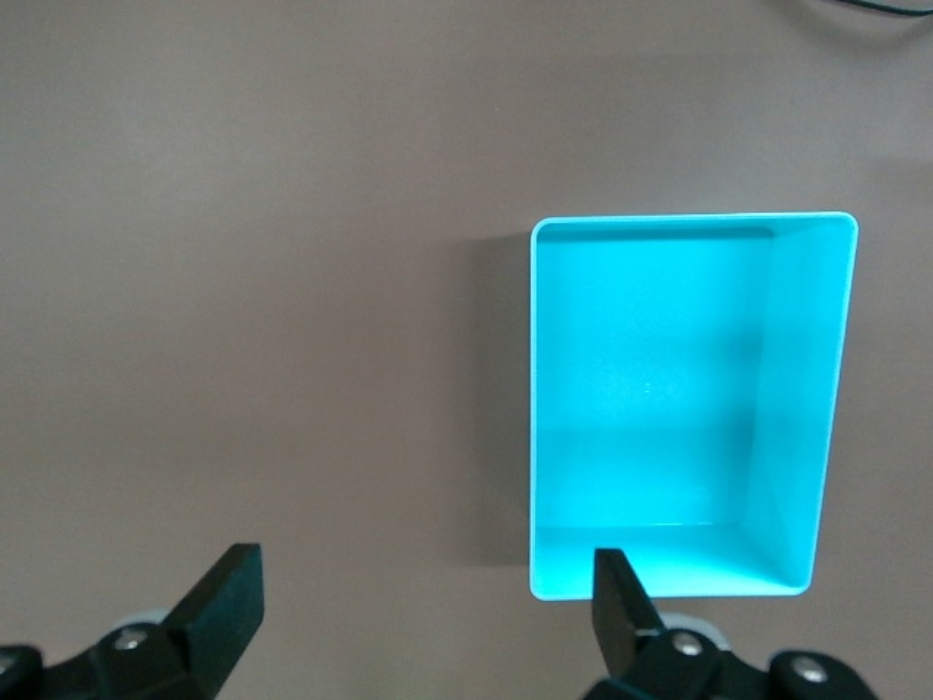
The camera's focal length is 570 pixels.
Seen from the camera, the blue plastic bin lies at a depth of fifty-four centimetres.
